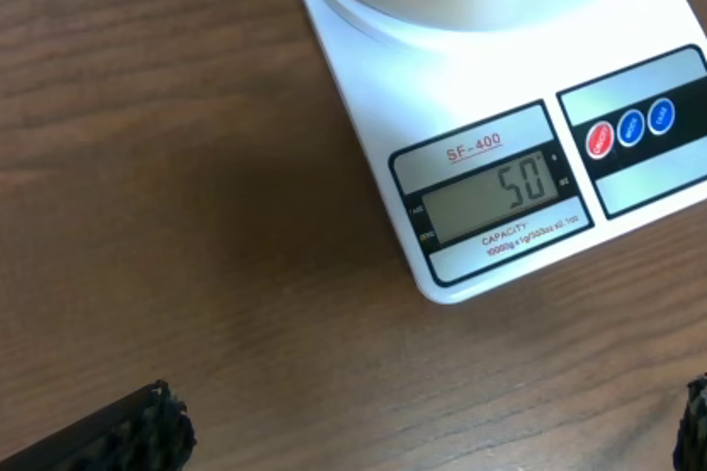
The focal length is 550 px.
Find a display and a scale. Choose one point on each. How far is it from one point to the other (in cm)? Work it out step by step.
Display: pixel (510, 187), depth ≈ 21.7 cm
Scale: pixel (553, 130), depth ≈ 22.1 cm
Offset across the image ≈ 2.9 cm
Depth offset = 22.1 − 21.7 = 0.4 cm
Total distance = √(offset across the image² + depth offset²) = √(2.9² + 0.4²) = 2.9 cm
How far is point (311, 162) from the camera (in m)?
0.232
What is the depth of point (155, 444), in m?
0.093
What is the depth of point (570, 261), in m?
0.231
